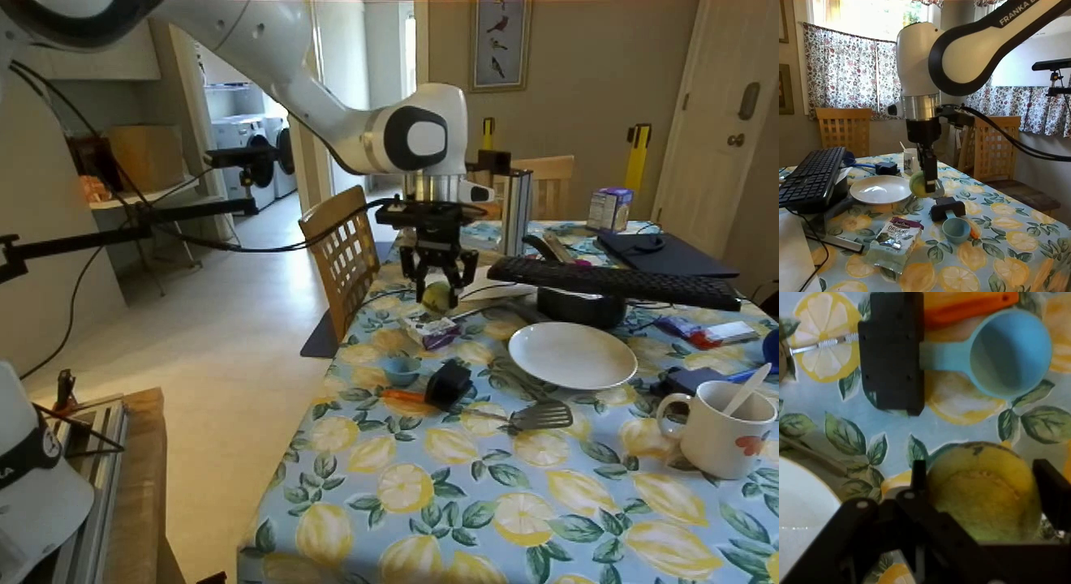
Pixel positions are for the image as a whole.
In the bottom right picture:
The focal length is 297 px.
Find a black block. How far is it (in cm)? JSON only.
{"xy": [892, 353], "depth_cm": 23.2}
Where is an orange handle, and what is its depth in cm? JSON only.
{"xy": [969, 308], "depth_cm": 26.0}
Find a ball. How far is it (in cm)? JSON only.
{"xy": [984, 499], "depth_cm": 13.8}
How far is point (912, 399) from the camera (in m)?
0.247
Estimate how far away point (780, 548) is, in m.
0.328
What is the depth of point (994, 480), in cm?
14.1
